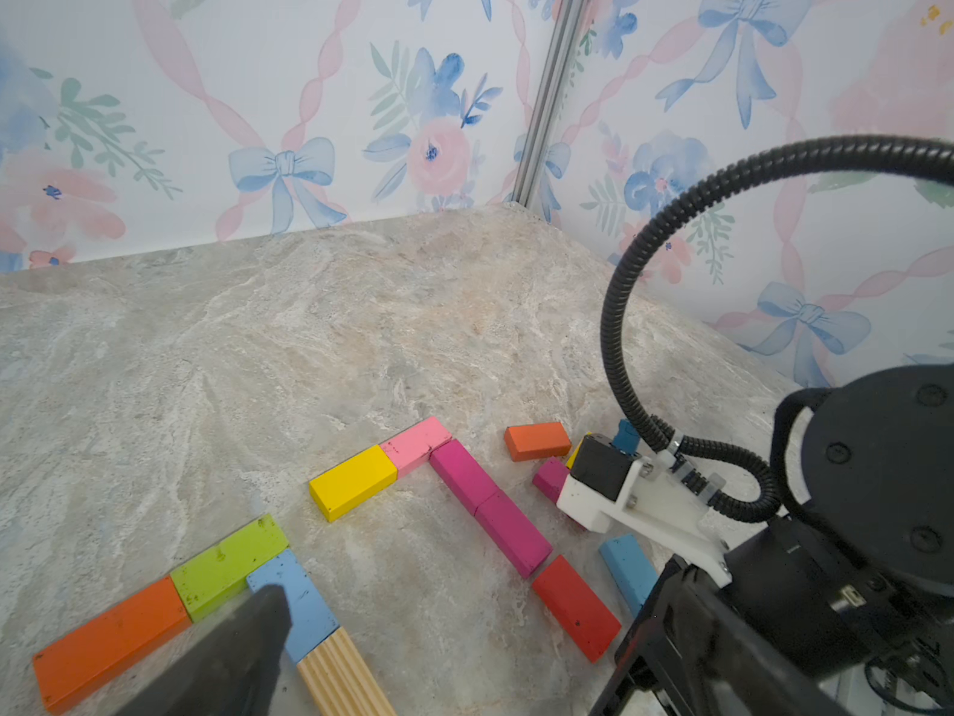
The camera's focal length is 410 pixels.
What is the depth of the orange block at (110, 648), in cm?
21.5
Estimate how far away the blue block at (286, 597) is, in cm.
24.3
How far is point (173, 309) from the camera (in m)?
0.41
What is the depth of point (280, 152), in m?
0.52
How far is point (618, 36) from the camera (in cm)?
64.9
